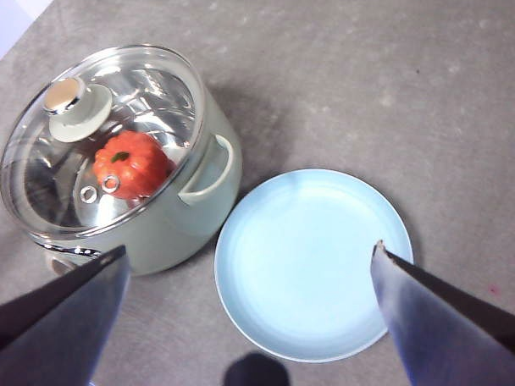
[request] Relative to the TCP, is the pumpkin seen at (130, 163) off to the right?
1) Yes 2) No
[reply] 2
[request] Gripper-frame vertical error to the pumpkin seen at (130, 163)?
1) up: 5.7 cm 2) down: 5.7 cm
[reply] 2
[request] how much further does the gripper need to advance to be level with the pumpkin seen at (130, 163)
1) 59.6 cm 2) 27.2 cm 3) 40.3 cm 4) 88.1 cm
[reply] 2
